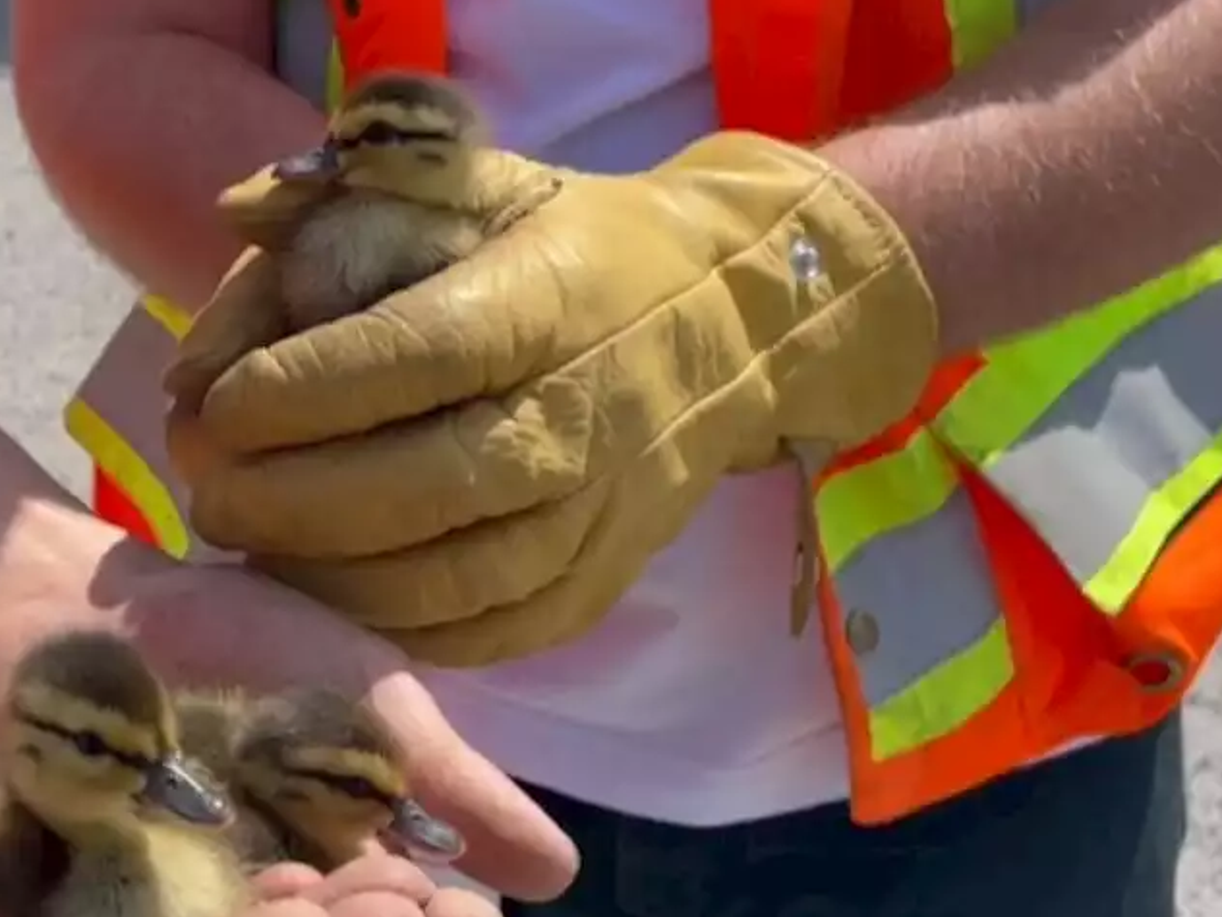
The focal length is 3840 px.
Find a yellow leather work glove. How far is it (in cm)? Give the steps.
Pixel: (546, 391)
Endpoints: (190, 511), (917, 266)
Size in pixels = √((917 - 190)² + (511 - 266)²) = 767 px
Physical size ≈ 19.0 cm
Depth = focal length · physical size / size in pixels = 3840 · 19.0 / 767 = 95.1 cm
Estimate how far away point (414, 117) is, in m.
0.94
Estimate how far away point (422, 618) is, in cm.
94.5
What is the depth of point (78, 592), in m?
0.95
